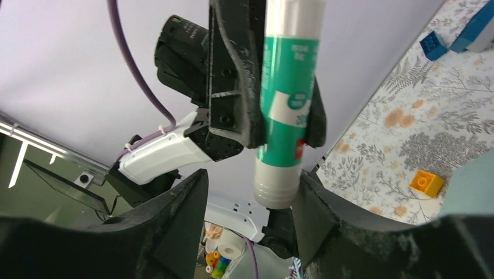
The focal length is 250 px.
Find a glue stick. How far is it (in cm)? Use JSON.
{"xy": [293, 15], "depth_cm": 7.8}
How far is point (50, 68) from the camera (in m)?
0.670
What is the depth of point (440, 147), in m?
0.401
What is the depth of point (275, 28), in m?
0.081
